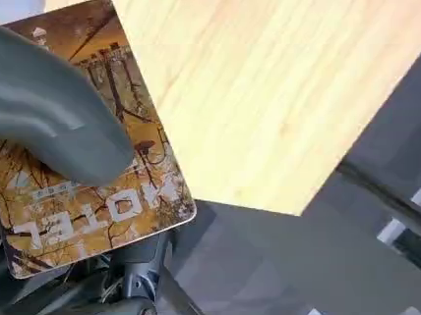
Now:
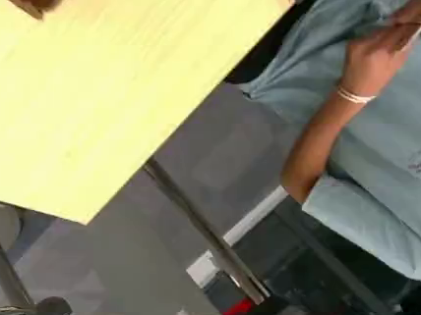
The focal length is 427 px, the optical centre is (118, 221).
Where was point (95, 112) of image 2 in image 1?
[316, 64]
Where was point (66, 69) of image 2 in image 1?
[286, 9]
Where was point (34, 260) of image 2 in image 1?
[194, 269]
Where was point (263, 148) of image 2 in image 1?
out of view
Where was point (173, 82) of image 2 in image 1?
[412, 1]
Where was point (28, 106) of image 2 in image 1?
[241, 71]
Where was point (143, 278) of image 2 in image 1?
[345, 273]
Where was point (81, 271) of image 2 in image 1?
[241, 276]
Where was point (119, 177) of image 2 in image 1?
[338, 148]
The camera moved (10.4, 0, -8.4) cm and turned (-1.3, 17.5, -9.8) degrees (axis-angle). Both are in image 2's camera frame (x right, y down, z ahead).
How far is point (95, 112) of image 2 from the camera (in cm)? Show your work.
Match in image 1: (316, 64)
Lens distortion: small
Corrected for the turn = (316, 64) rotated by (1.3, -17.5, 9.8) degrees = (196, 91)
Shift in x = 196 - 95 = 101 px
Pixels from centre = 196 - 118 = 78 px
Depth = (focal length * move right - pixels from centre * move ahead) / shift = (427 * 10.4 - 78 * (-8.4)) / 101 = (4440.8 - (-655.2)) / 101 = 5096 / 101 = 50.5 cm
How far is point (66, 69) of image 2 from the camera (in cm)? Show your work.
Match in image 1: (286, 9)
Lens distortion: small
Corrected for the turn = (286, 9) rotated by (1.3, -17.5, 9.8) degrees = (181, 33)
Shift in x = 181 - 66 = 115 px
Pixels from centre = 181 - 118 = 63 px
Depth = (focal length * move right - pixels from centre * move ahead) / shift = (427 * 10.4 - 63 * (-8.4)) / 115 = (4440.8 - (-529.2)) / 115 = 4970 / 115 = 43.2 cm
